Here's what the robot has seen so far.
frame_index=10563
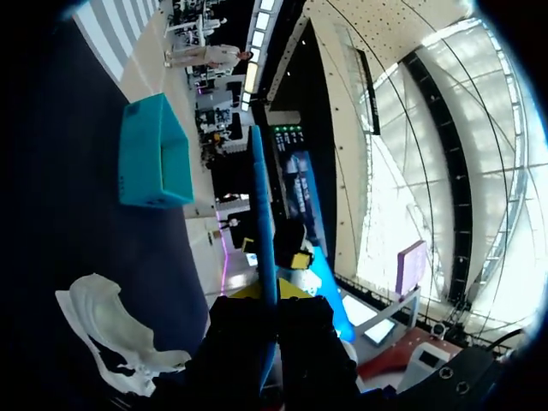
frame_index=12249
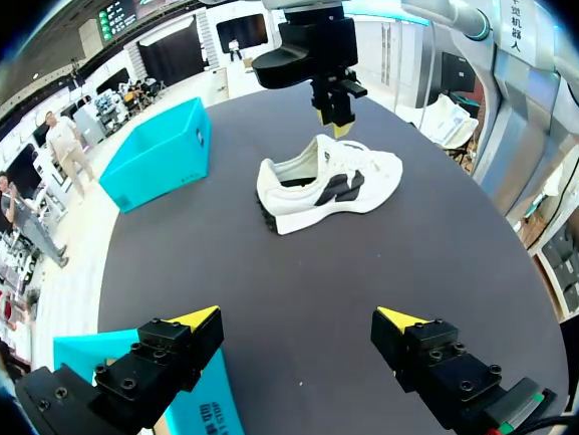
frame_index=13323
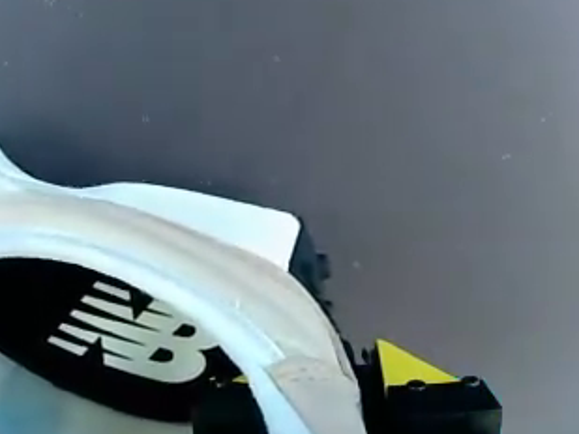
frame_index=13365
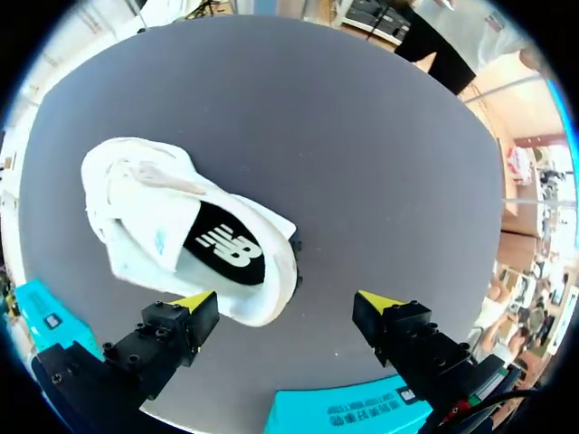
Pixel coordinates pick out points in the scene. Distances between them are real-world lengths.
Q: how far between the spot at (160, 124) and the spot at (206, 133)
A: 0.07 meters
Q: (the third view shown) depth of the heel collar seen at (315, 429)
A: 0.07 meters
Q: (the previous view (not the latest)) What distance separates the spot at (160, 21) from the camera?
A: 0.18 meters
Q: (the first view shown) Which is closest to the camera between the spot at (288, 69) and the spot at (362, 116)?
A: the spot at (362, 116)
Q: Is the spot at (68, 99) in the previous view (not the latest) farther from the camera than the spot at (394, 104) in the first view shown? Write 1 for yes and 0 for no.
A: 0
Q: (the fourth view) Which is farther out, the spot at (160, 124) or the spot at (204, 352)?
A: the spot at (204, 352)
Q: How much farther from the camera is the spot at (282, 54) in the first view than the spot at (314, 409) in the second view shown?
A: 4.57 meters
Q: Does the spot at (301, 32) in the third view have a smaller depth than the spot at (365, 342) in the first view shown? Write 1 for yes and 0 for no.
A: 1
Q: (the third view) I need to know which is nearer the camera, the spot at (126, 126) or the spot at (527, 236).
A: the spot at (126, 126)
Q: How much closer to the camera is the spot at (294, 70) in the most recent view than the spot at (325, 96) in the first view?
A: 5.14 meters
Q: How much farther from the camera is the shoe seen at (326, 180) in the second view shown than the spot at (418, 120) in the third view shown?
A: 0.11 meters
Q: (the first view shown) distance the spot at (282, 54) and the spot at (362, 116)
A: 3.63 meters
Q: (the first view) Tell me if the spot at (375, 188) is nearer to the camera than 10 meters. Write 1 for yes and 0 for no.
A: 1
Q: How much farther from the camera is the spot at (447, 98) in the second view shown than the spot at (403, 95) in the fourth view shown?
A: 0.86 meters
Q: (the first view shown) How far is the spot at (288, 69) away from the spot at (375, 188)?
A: 5.47 meters
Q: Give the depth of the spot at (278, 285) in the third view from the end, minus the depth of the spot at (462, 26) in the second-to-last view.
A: 0.11 meters
